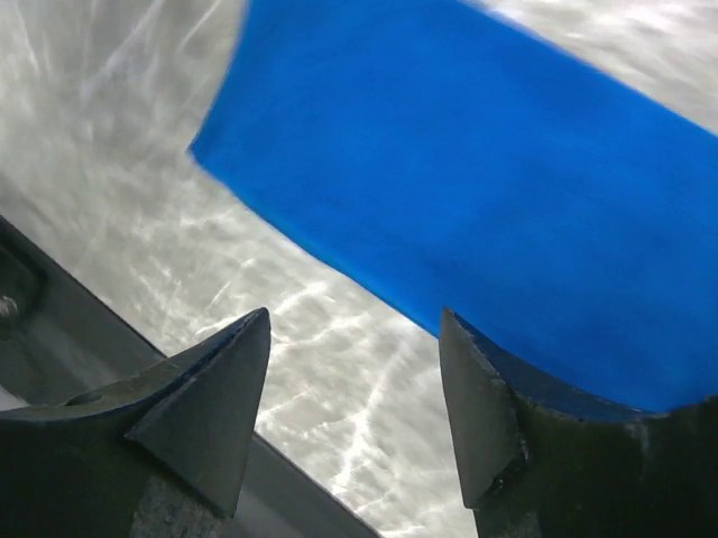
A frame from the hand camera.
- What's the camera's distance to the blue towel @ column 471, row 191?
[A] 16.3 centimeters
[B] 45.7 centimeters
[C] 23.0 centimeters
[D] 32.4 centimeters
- C
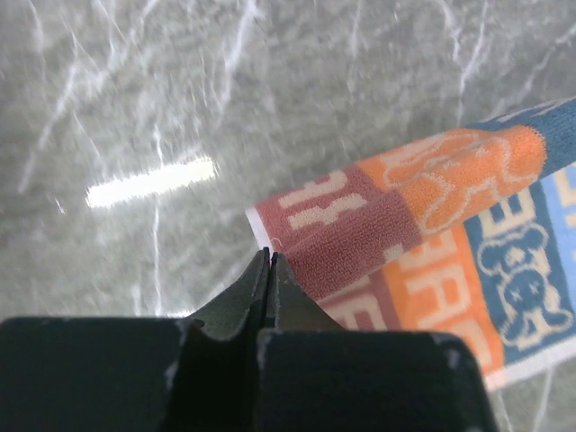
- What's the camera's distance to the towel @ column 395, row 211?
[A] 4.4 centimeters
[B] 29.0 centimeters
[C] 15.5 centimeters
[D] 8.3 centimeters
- C
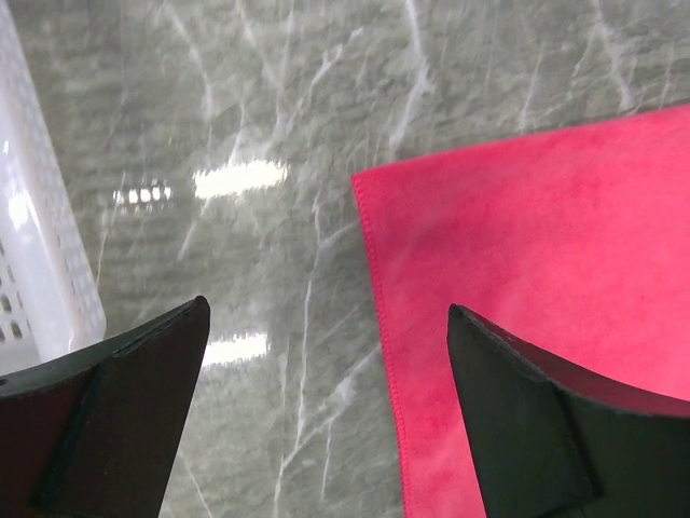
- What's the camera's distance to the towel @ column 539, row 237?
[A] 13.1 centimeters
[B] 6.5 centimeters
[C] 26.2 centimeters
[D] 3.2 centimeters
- C
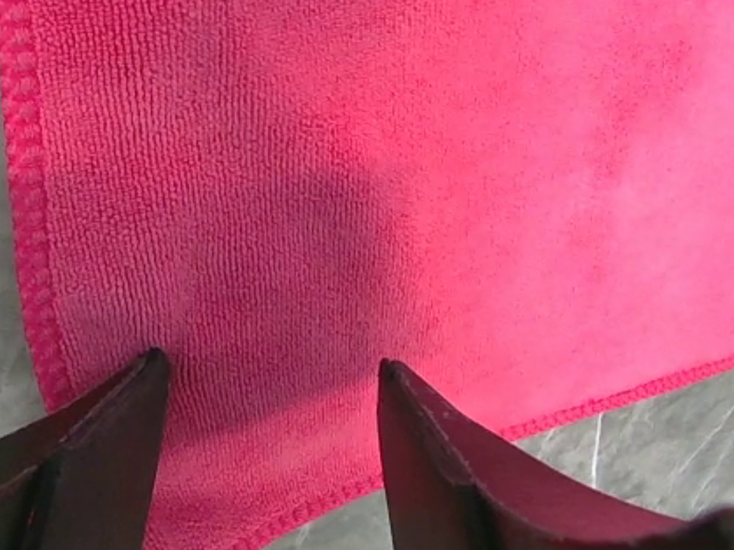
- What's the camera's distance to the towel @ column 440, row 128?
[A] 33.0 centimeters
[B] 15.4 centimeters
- B
